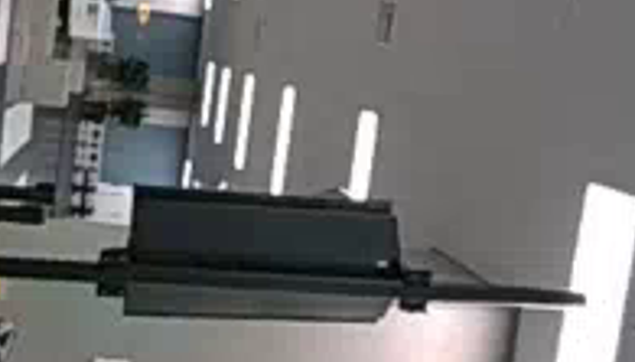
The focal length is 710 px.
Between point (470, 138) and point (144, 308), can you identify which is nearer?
point (144, 308)

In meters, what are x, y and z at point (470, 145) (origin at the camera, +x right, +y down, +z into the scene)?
(0.690, -0.169, 3.253)

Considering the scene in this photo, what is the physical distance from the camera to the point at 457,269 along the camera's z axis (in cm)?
320.6

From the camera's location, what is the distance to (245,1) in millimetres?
9079

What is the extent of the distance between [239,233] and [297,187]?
13.904ft

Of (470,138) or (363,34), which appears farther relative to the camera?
(363,34)

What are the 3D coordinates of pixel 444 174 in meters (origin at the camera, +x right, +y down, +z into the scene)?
(0.608, -0.038, 3.471)

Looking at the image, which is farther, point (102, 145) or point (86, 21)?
point (102, 145)

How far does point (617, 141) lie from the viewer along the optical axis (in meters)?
2.318

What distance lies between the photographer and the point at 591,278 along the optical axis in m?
2.408

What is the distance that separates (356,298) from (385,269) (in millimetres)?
107

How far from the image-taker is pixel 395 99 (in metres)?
4.125

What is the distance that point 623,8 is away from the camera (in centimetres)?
232.5

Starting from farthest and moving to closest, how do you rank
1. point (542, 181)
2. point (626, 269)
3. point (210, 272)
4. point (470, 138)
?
1. point (470, 138)
2. point (542, 181)
3. point (626, 269)
4. point (210, 272)

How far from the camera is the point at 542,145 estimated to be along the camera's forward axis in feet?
8.920

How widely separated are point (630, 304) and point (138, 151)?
10706 mm

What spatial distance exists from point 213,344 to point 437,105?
174.4 cm

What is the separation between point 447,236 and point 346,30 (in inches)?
86.76

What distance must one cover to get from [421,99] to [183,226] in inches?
90.20

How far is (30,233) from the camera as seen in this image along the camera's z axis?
2.469 metres

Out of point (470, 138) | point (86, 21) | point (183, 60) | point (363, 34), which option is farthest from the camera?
point (183, 60)

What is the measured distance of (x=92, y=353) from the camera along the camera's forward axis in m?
2.396

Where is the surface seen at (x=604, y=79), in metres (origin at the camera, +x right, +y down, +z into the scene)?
(0.958, -0.344, 2.401)
